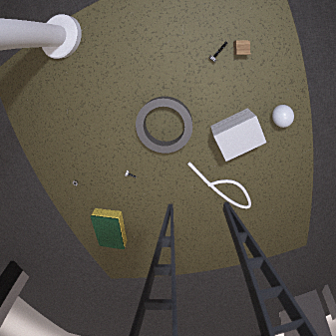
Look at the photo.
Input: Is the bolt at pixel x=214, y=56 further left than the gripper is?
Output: no
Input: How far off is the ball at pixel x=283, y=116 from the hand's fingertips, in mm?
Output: 293mm
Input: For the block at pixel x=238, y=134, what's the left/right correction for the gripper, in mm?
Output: right 99mm
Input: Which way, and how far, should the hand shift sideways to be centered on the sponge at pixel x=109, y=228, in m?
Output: left 0.168m
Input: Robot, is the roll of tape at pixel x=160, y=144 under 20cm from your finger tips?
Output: no
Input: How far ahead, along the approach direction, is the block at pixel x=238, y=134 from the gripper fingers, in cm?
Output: 21.9cm
